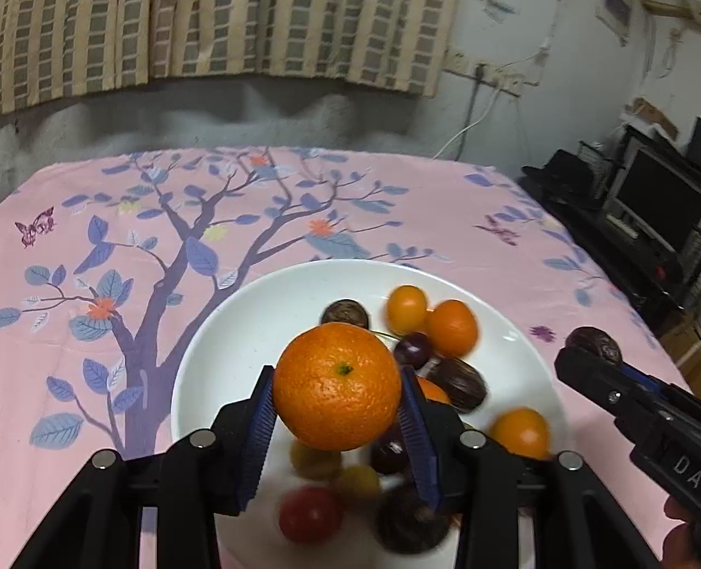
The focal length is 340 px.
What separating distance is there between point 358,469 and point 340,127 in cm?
97.6

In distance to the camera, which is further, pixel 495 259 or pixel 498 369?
pixel 495 259

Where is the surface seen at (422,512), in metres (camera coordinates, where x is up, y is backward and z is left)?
(-0.113, -0.139, -0.037)

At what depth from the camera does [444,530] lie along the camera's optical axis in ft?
0.447

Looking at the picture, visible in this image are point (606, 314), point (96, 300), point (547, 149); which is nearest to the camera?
point (96, 300)

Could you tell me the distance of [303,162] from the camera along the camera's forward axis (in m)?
0.477

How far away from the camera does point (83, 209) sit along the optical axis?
11.96 inches

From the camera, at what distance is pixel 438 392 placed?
0.183 metres

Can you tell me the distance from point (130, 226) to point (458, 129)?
3.463 feet

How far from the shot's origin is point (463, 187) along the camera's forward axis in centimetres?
53.5

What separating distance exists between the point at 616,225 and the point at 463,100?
690 millimetres

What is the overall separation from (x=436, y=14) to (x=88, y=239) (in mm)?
922

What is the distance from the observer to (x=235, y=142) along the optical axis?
2.919 ft

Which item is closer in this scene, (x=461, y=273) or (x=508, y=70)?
(x=461, y=273)

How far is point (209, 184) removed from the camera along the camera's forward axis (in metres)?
0.390

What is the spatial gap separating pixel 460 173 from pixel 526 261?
9.60 inches

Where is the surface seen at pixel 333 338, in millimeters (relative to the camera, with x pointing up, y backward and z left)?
(-17, -108, 6)

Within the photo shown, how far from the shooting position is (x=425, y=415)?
8.9 cm

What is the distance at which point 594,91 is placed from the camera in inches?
38.22

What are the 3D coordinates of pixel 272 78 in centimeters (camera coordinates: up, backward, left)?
(57.2, -79.7, 20.9)

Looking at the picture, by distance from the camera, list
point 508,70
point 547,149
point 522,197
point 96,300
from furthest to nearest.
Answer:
point 547,149 → point 508,70 → point 522,197 → point 96,300

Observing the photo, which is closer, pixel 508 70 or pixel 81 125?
pixel 81 125

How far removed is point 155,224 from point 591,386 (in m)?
0.381
